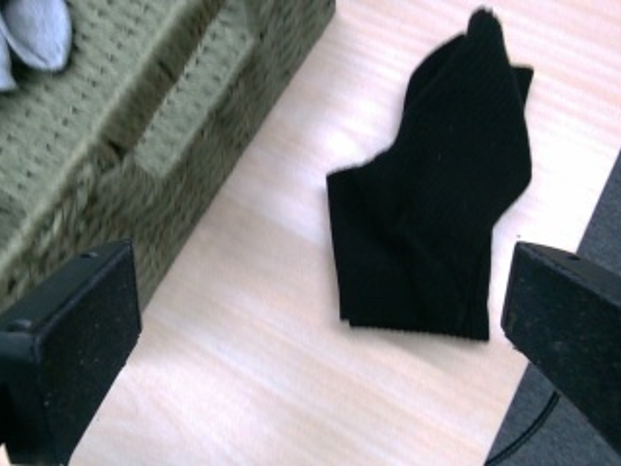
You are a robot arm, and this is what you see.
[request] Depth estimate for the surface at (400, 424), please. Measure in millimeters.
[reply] 219 mm
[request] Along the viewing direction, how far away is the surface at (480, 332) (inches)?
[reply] 8.9 in
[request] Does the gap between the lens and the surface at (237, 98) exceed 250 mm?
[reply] nope
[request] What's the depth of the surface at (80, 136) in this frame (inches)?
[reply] 10.0 in
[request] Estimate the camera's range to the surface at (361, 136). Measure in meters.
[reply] 0.254 m
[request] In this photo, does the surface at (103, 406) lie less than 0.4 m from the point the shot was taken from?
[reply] yep
